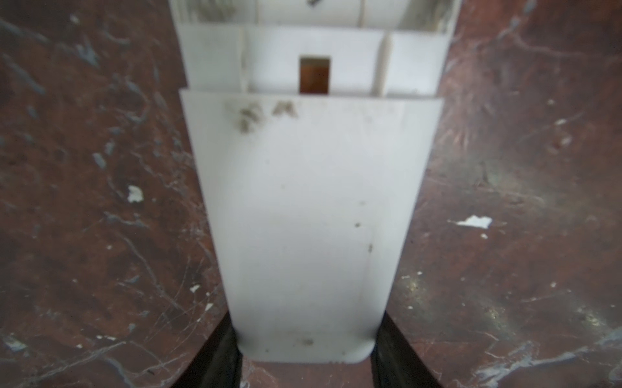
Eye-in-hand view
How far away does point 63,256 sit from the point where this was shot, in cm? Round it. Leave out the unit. 8
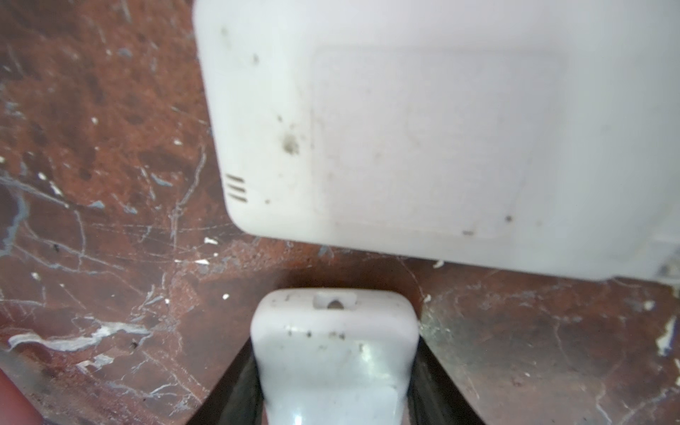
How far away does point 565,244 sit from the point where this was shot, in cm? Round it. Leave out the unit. 5
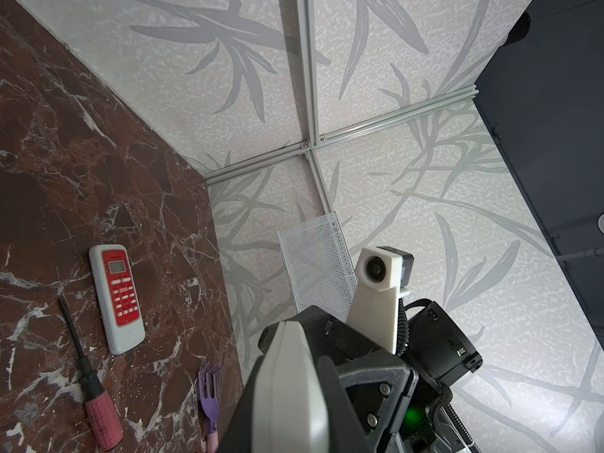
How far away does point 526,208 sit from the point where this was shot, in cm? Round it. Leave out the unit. 77
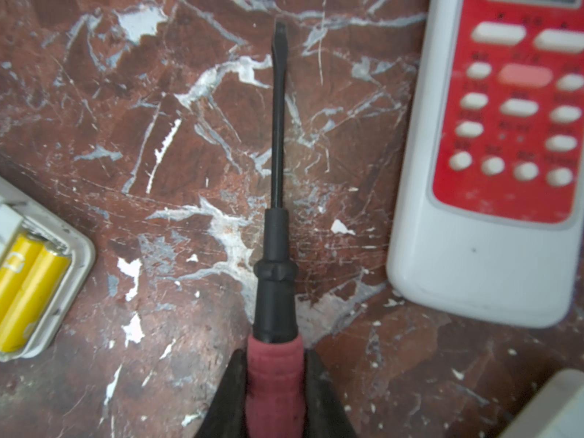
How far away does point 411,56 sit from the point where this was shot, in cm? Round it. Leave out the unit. 10
